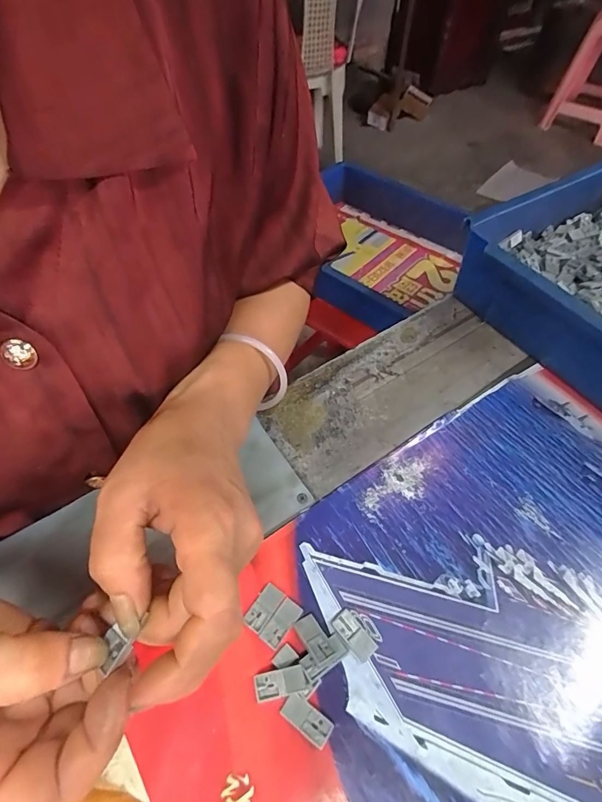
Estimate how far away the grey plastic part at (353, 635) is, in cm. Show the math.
Edges: (340, 611), (373, 653)
Real span ≈ 3.3 cm
Span in pixels = √((373 - 340)² + (653 - 611)²) = 53 px
Focal length ≈ 420 px
Depth = focal length · real span / span in pixels = 420 · 3.3 / 53 = 26.2 cm
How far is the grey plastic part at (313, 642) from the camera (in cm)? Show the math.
Edges: (303, 616), (325, 660)
Real span ≈ 3.0 cm
Span in pixels = √((325 - 303)² + (660 - 616)²) = 49 px
Depth = focal length · real span / span in pixels = 420 · 3.0 / 49 = 25.7 cm
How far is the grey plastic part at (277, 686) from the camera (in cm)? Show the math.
Edges: (254, 689), (306, 678)
Real span ≈ 3.0 cm
Span in pixels = √((306 - 254)² + (689 - 678)²) = 53 px
Depth = focal length · real span / span in pixels = 420 · 3.0 / 53 = 23.8 cm
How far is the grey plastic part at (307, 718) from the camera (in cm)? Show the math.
Edges: (285, 699), (328, 739)
Real span ≈ 3.2 cm
Span in pixels = √((328 - 285)² + (739 - 699)²) = 59 px
Depth = focal length · real span / span in pixels = 420 · 3.2 / 59 = 22.8 cm
